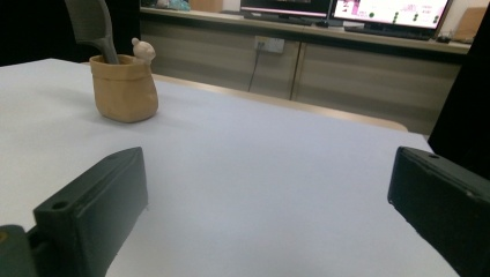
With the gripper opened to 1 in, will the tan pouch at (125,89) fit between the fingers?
No

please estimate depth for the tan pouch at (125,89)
321 mm

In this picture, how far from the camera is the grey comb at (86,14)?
347 mm

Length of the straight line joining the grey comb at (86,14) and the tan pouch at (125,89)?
132 mm

